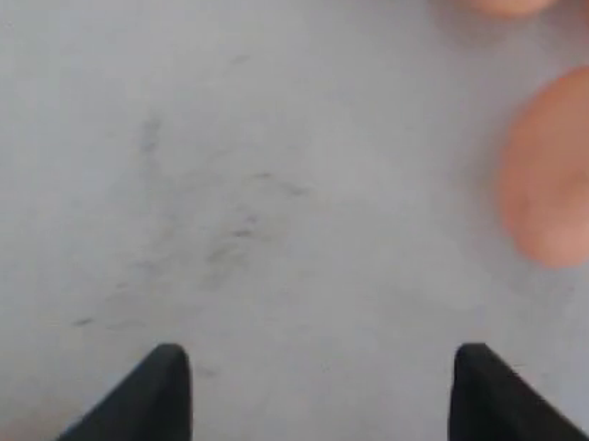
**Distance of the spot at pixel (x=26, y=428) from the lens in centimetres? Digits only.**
23.8

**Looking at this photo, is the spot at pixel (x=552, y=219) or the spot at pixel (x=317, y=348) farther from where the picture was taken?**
spot at pixel (x=317, y=348)

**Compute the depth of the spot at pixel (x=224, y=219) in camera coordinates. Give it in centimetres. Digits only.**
23.4

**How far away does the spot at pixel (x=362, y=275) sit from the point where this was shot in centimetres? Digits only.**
22.8

